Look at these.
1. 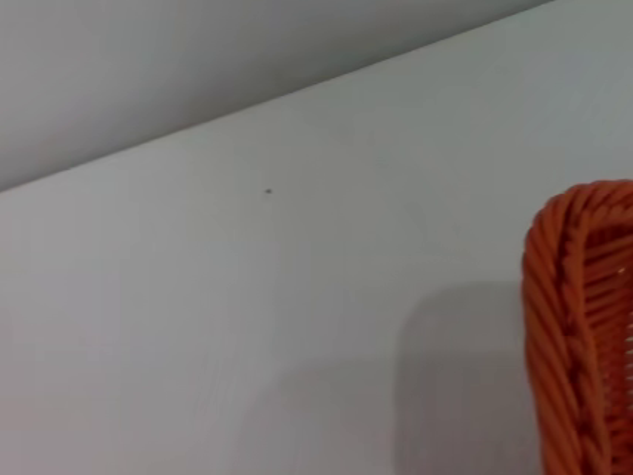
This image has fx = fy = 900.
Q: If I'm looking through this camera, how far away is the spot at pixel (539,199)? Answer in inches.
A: The depth is 14.8 inches.
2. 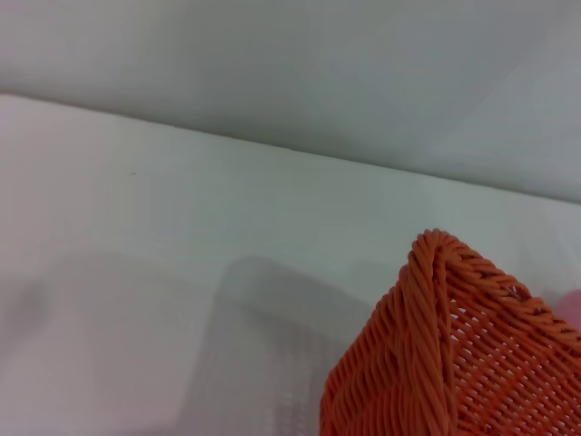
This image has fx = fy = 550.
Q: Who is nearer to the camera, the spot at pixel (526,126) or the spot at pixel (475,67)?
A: Should be the spot at pixel (475,67).
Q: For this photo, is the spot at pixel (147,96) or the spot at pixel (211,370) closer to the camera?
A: It looks like the spot at pixel (211,370) is nearer.
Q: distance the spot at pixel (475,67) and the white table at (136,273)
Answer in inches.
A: approx 10.7 inches
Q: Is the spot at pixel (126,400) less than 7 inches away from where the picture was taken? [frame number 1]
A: no
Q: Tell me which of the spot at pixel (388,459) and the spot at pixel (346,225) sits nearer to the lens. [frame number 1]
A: The spot at pixel (388,459), by the look of it.
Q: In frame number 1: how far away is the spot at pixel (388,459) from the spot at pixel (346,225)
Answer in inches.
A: Roughly 4.0 inches.
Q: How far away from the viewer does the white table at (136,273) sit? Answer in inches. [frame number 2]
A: I'd say 12.5 inches.
